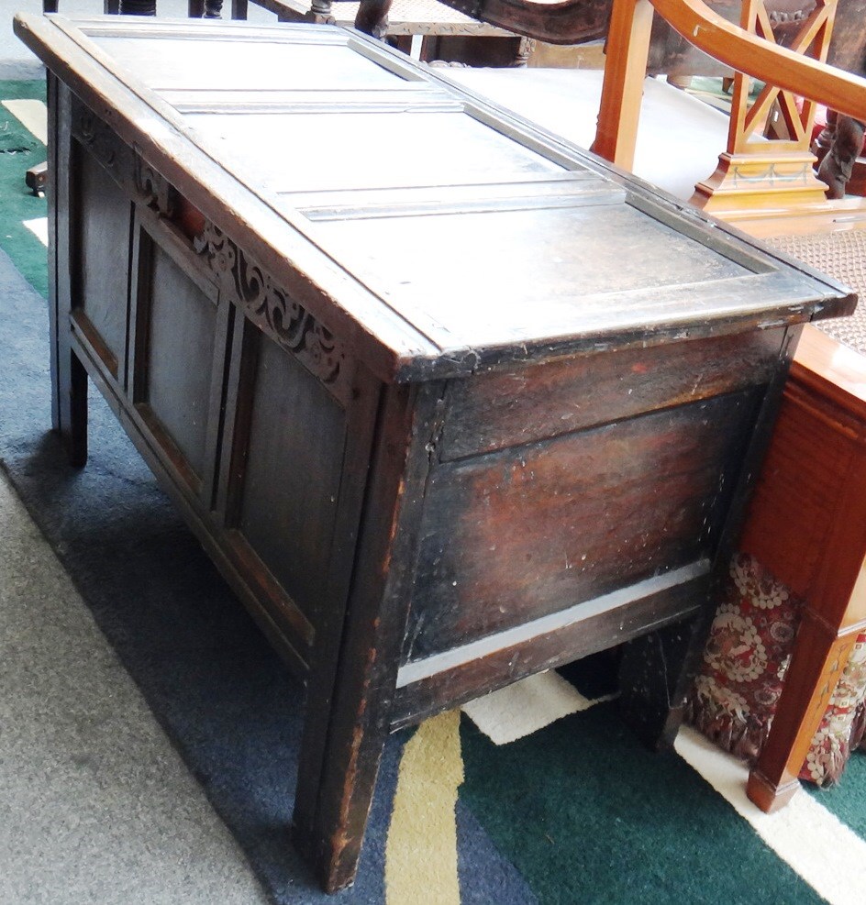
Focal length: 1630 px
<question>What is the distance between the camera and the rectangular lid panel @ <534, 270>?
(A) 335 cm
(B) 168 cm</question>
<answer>B</answer>
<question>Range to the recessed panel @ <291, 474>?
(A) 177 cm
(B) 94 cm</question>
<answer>A</answer>
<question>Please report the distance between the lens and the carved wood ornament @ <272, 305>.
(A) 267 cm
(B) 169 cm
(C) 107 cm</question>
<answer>B</answer>
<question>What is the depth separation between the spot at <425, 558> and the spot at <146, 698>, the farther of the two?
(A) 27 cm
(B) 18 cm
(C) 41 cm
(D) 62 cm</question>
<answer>C</answer>
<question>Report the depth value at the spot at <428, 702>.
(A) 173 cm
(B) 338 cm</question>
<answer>A</answer>
